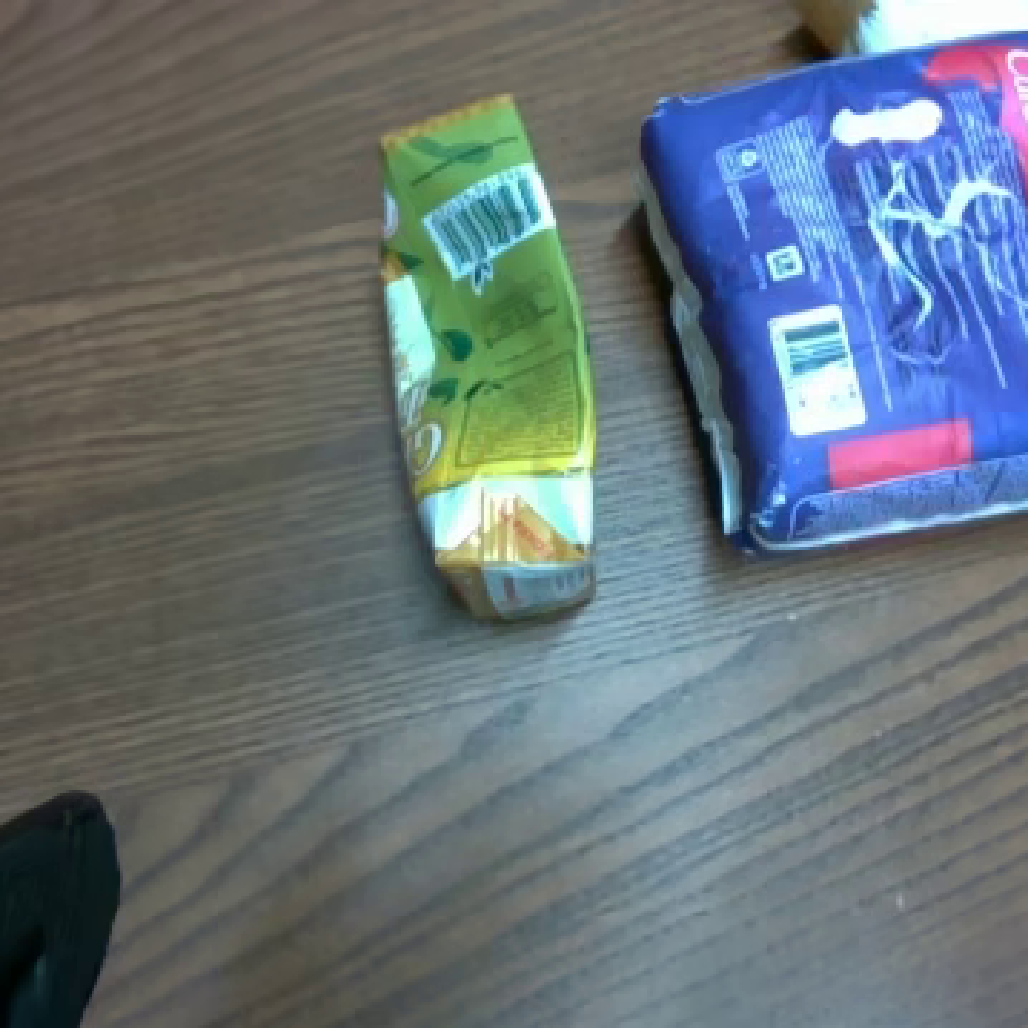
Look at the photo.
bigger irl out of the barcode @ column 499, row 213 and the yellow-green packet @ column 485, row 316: the yellow-green packet
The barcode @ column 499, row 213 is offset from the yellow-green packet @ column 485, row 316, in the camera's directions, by 0.4 cm to the right, 2.6 cm up and 0.7 cm back.
